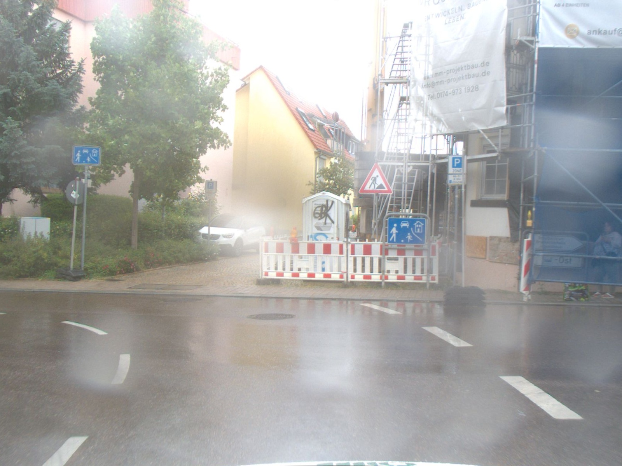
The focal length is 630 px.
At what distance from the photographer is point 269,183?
41464 mm

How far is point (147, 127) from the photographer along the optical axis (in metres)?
17.9

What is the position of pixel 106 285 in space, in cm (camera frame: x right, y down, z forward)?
(-494, 122, 1538)

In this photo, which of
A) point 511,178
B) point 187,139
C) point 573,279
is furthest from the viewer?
point 187,139

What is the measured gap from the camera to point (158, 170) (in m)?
19.1

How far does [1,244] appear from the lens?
16.9 metres

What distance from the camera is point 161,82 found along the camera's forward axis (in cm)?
1792

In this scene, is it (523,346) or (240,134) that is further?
(240,134)

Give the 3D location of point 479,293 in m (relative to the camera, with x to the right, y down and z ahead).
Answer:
(3.30, 1.13, 12.20)

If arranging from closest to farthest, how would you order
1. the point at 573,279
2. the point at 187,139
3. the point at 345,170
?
the point at 573,279, the point at 187,139, the point at 345,170

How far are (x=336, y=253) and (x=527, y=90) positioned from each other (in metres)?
5.64

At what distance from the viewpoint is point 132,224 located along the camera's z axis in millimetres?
21120

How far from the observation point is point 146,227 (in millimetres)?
21717

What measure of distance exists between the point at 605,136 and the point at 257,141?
97.9 feet

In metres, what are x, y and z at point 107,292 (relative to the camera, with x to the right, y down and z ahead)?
(-4.59, 1.28, 14.32)

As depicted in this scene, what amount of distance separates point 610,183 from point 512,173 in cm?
213

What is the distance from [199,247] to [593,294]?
13.2 m

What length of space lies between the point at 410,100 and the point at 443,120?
1.25 m

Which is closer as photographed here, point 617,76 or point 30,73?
point 617,76

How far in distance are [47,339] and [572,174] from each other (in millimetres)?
14598

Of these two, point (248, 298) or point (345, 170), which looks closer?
point (248, 298)

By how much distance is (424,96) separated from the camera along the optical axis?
15.4m

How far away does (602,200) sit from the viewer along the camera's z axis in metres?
12.1
